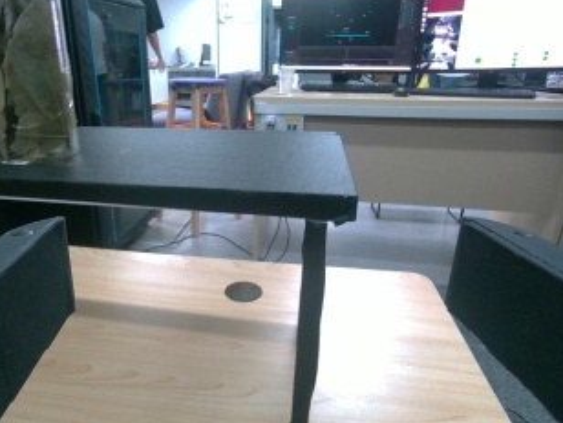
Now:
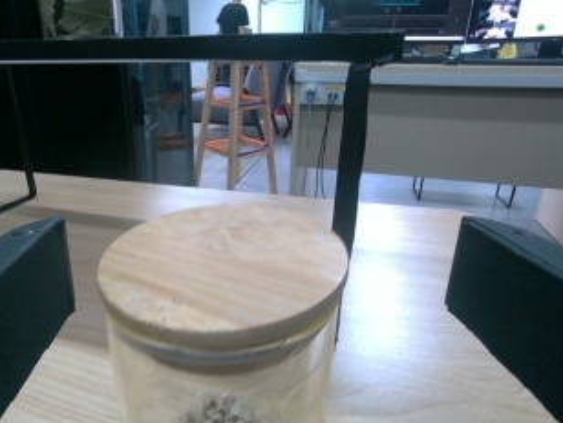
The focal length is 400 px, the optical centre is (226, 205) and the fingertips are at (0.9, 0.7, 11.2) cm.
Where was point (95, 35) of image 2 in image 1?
[51, 158]
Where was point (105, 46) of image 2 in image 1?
[62, 188]
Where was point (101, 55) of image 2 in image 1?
[58, 196]
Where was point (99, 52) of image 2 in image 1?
[56, 193]
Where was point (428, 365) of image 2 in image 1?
out of view
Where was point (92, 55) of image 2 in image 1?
[48, 196]
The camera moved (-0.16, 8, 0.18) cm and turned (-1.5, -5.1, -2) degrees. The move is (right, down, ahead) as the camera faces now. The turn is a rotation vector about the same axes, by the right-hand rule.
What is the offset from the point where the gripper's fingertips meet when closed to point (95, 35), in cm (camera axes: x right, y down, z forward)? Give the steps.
Same point in image 1: (51, 158)
Lens distortion: small
Without the rotation = (51, 158) rotated by (1.5, 5.1, 2) degrees = (93, 144)
Shift in y = 144 - 35 = 109 px
Pixels from centre = 144 - 205 = -61 px
Depth = (focal length · move down - pixels from centre · move ahead) / shift = (400 · 8 - (-61) · 0.18) / 109 = (3200 - (-10.98)) / 109 = 3210.98 / 109 = 29.5 cm
Right of the camera = (x - centre x) · depth / focal length = (95 - 226) · 29.5 / 400 = -9.7 cm
Down from the camera = (y - centre y) · depth / focal length = (35 - 205) · 29.5 / 400 = -12.5 cm
Offset = (right, down, depth) - fingertips = (-9.7, -12.5, 29.5) - (0.9, 0.7, 11.2) = (-10.6, -13.2, 18.3) cm
Would the fingertips close on that exact spot? no
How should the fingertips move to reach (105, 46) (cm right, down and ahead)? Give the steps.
Same point in image 1: (62, 188)
Lens distortion: small
Without the rotation = (62, 188) rotated by (1.5, 5.1, 2) degrees = (103, 173)
Shift in y = 173 - 46 = 127 px
Pixels from centre = 173 - 205 = -32 px
Depth = (focal length · move down - pixels from centre · move ahead) / shift = (400 · 8 - (-32) · 0.18) / 127 = (3200 - (-5.76)) / 127 = 3205.76 / 127 = 25.2 cm
Right of the camera = (x - centre x) · depth / focal length = (105 - 226) · 25.2 / 400 = -7.6 cm
Down from the camera = (y - centre y) · depth / focal length = (46 - 205) · 25.2 / 400 = -10.0 cm
Offset = (right, down, depth) - fingertips = (-7.6, -10.0, 25.2) - (0.9, 0.7, 11.2) = (-8.5, -10.7, 14.0) cm
Would the fingertips close on that exact spot? no
